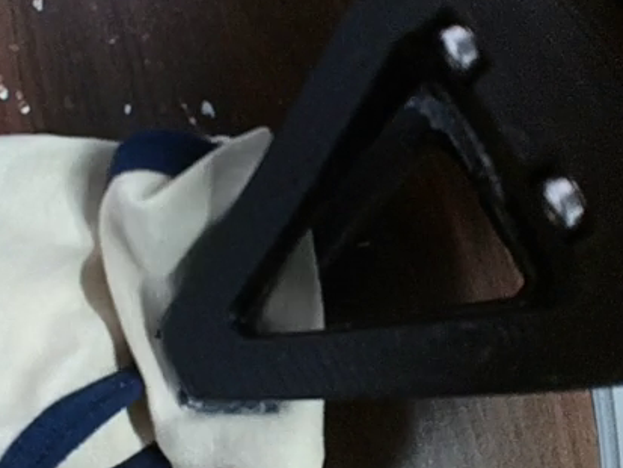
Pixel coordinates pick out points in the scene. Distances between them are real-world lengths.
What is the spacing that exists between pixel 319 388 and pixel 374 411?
0.057 m

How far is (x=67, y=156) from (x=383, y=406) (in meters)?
0.092

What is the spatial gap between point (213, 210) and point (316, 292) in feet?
0.082

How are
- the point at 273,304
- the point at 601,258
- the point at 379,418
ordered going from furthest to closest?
the point at 379,418 > the point at 273,304 > the point at 601,258

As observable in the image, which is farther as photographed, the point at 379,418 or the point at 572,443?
the point at 572,443

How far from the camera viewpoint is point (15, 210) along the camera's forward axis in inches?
3.23

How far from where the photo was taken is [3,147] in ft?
0.270

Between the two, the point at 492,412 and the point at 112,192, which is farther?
the point at 492,412

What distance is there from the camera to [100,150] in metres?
0.092

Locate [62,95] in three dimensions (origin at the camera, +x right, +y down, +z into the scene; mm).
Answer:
(-52, -30, 96)

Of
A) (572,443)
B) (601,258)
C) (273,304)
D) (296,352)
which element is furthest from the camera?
(572,443)

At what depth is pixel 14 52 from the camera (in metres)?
0.092

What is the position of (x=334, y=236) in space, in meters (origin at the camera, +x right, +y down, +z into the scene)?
(0.004, 0.000, 0.100)

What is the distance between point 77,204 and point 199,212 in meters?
0.026

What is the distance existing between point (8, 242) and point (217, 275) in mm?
42

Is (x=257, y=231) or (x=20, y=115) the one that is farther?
(x=20, y=115)

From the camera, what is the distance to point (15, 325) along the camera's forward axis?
0.260 feet

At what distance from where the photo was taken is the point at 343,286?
4.67 inches

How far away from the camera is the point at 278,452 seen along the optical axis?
0.080m

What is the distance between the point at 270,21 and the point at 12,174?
73mm

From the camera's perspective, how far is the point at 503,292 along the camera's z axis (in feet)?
0.464

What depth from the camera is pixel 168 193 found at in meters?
0.081

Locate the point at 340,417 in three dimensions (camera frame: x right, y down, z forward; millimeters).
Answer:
(7, 43, 114)
